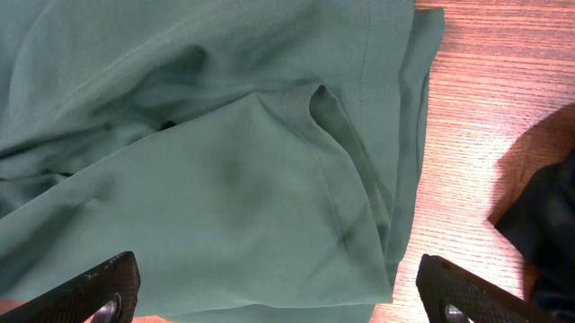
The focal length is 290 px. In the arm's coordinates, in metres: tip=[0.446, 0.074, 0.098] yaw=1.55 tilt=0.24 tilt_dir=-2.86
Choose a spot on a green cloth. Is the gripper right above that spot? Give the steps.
Green cloth: at (212, 119)
Going straight down, the gripper lands at: (295, 187)
Gap right in the picture ≈ -0.052 m
Gap up in the picture ≈ 0.041 m
Picture right, in the arm's axes = (cos(yaw), sin(yaw)) = (cos(1.55), sin(1.55)) = (0.021, 1.000)
Picture up, in the arm's axes = (-sin(yaw), cos(yaw)) = (-1.000, 0.021)
Move = gap right · picture right + gap up · picture up = -0.052 · (0.021, 1.000) + 0.041 · (-1.000, 0.021) = (-0.042, -0.051) m
New position = tip + move = (0.446, 0.074) + (-0.042, -0.051) = (0.404, 0.023) m
Distance to move = √((-0.042)² + (-0.051)²) = 0.066 m
Lined up (within 0.02 m)? 0.066 ≥ 0.02, so no
